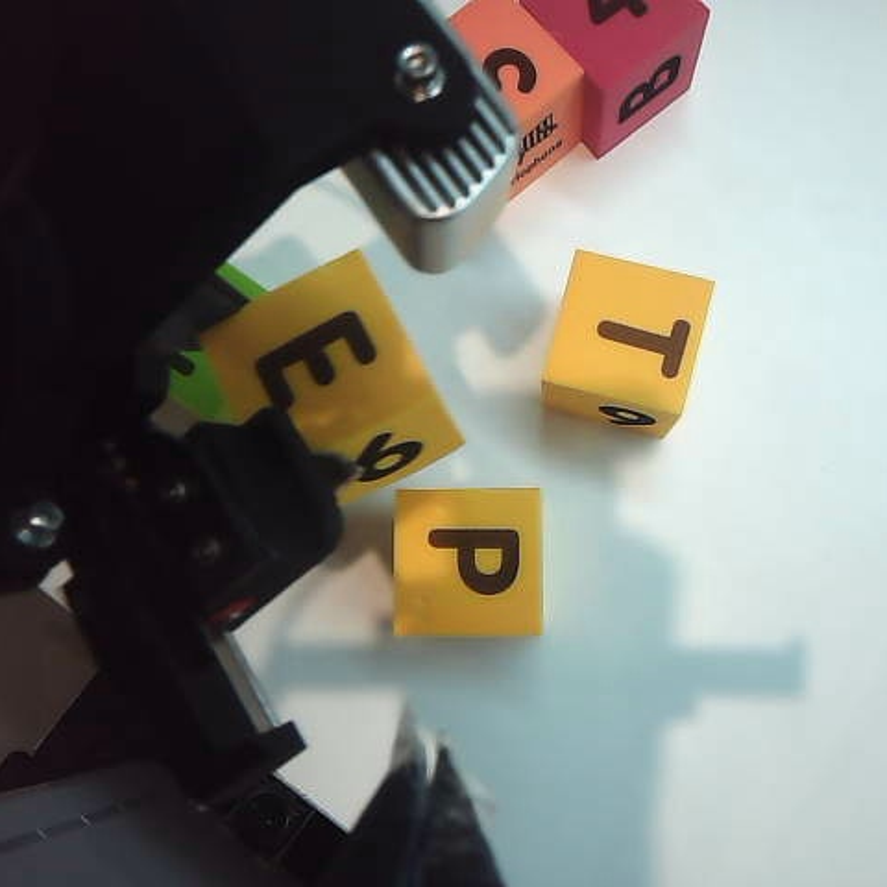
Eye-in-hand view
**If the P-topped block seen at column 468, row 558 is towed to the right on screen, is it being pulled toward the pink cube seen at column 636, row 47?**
yes

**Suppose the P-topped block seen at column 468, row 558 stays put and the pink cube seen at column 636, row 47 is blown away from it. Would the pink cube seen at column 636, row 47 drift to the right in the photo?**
yes

